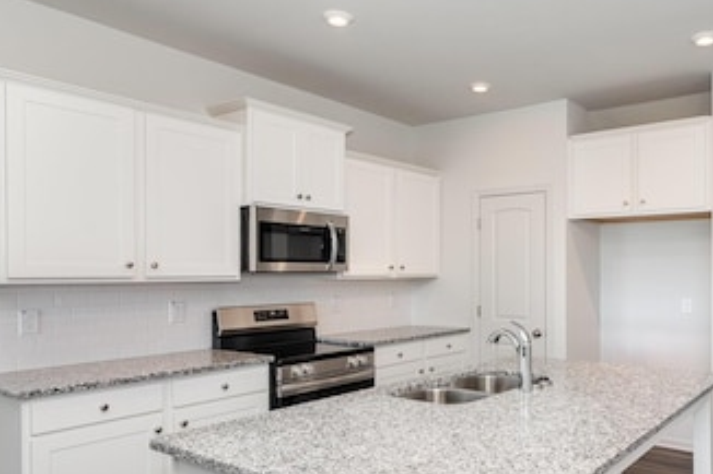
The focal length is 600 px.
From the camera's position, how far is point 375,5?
3079mm

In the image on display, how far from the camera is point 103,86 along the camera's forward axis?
359 centimetres

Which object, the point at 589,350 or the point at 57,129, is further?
the point at 589,350

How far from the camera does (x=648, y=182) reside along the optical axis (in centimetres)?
386

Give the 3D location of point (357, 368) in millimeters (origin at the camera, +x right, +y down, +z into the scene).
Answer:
(37, 868, 3972)

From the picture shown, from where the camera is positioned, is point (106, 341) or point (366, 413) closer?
point (366, 413)

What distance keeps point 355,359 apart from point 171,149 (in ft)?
5.38

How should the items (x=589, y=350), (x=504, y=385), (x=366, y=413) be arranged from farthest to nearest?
(x=589, y=350) → (x=504, y=385) → (x=366, y=413)

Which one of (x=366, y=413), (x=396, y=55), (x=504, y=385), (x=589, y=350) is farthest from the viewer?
(x=589, y=350)

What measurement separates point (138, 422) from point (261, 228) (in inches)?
50.9

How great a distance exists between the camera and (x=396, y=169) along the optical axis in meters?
4.80

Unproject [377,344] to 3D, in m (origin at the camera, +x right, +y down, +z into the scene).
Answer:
(0.17, 0.73, 4.08)

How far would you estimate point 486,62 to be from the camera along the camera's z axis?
12.2ft

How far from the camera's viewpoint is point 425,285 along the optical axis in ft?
17.3

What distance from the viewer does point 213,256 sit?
3.64 m

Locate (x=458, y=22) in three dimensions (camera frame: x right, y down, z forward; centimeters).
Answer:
(56, -111, 320)

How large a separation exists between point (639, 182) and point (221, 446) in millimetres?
3336

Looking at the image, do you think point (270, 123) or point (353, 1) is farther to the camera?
point (270, 123)

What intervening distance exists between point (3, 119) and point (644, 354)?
4217 millimetres

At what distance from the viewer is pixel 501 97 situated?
4.42 m

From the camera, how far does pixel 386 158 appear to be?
5.12m

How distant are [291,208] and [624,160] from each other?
2289mm

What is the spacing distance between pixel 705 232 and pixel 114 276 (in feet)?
12.7
